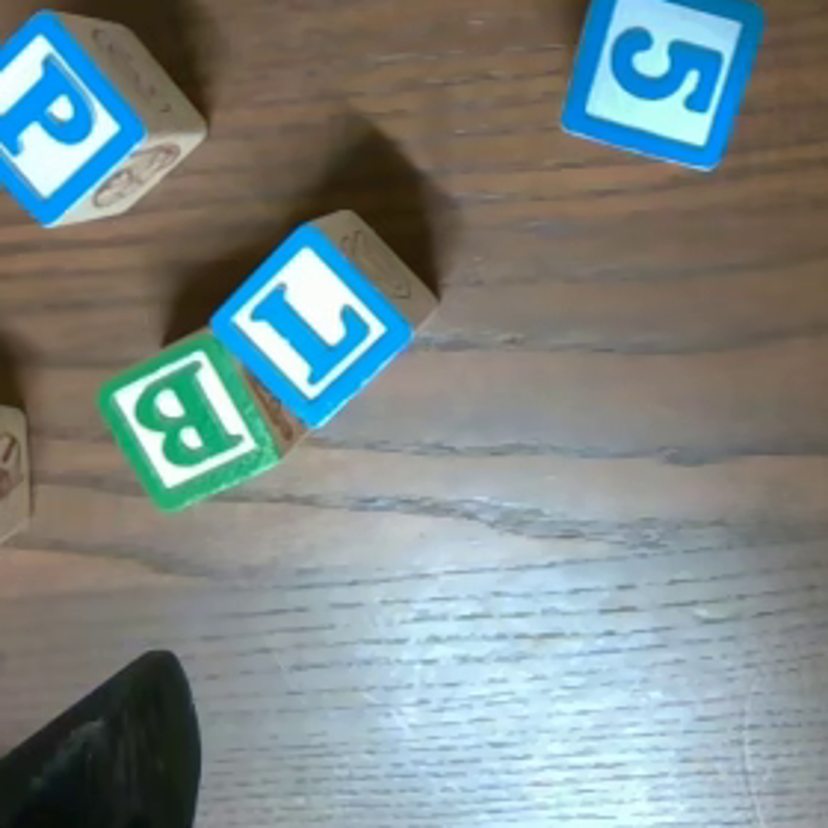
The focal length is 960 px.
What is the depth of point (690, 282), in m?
0.208
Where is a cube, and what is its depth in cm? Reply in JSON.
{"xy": [75, 116], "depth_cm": 17.9}
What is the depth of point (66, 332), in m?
0.222
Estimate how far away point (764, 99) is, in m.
0.198
